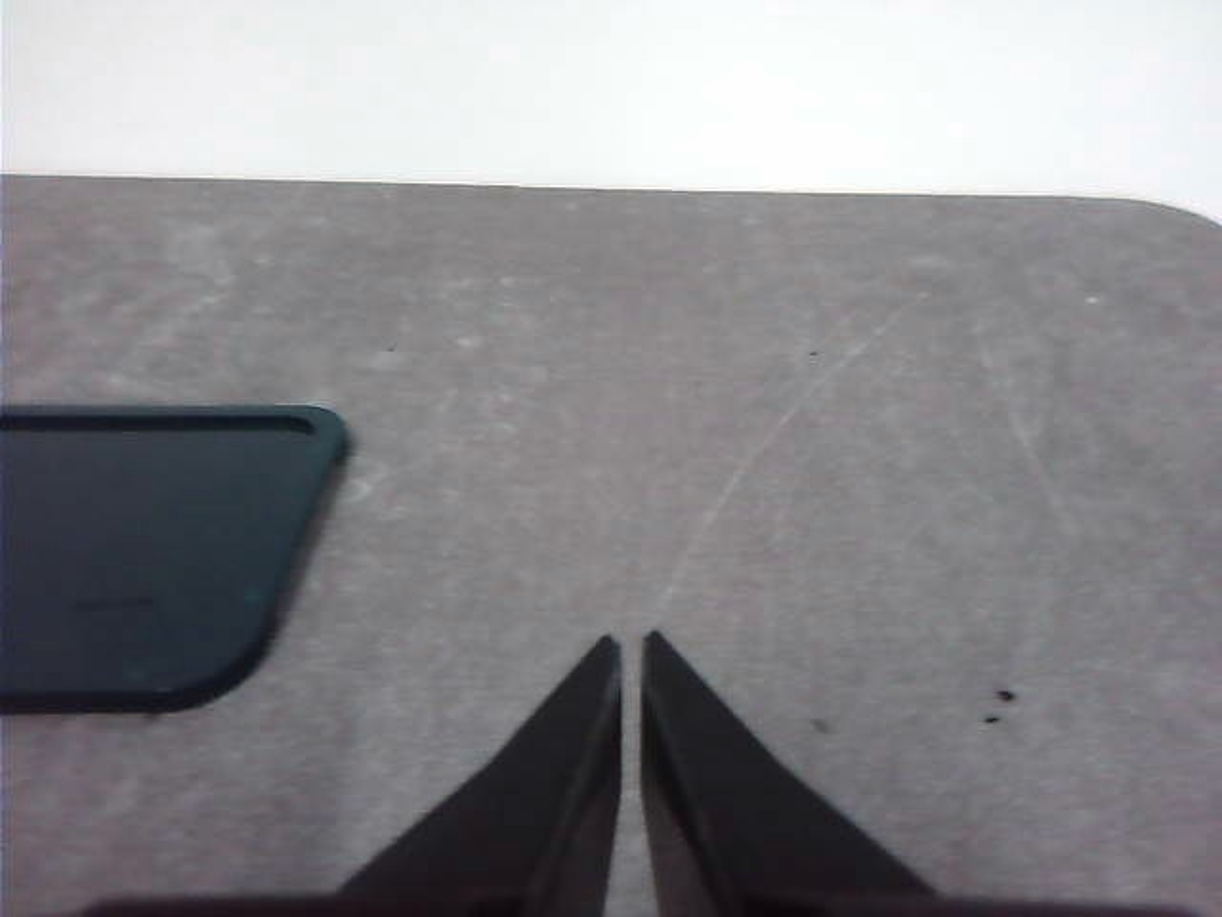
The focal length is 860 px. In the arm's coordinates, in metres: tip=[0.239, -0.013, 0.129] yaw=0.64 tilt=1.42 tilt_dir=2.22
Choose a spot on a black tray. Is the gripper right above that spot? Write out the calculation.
Black tray: at (142, 553)
Going straight down, the gripper lands: below the picture
Error right in the picture ≈ -0.174 m
Error up in the picture ≈ 0.155 m
Picture right, in the arm's axes = (cos(yaw), sin(yaw)) = (cos(0.64), sin(0.64)) = (0.802, 0.597)
Picture up, in the arm's axes = (-sin(yaw), cos(yaw)) = (-0.597, 0.802)
Move = error right × picture right + error up × picture up = -0.174 × (0.802, 0.597) + 0.155 × (-0.597, 0.802) = (-0.232, 0.020) m
New position = tip + move = (0.239, -0.013) + (-0.232, 0.020) = (0.007, 0.007) m
Length of the move = √((-0.232)² + 0.020²) = 0.233 m
Lined up (within 0.02 m)? 0.233 ≥ 0.02, so no
